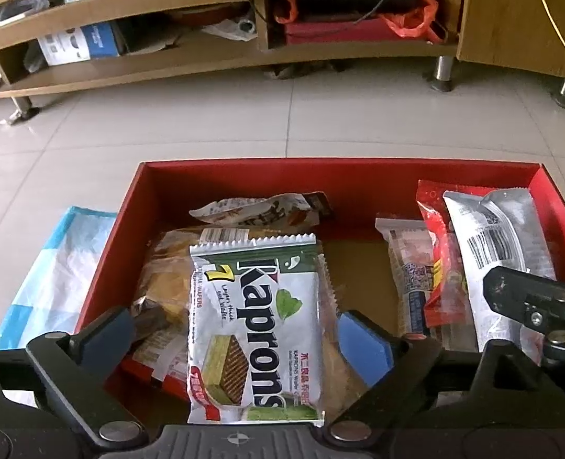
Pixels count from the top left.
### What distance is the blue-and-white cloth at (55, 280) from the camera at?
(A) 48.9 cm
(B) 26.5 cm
B

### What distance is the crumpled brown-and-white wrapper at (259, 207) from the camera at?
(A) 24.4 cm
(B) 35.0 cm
A

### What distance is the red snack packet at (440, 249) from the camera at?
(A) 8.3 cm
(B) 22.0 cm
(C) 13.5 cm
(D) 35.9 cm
B

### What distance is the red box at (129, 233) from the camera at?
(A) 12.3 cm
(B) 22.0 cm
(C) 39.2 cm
B

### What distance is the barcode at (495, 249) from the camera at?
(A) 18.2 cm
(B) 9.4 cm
A

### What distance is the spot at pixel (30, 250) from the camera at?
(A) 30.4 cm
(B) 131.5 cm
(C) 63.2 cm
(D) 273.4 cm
C

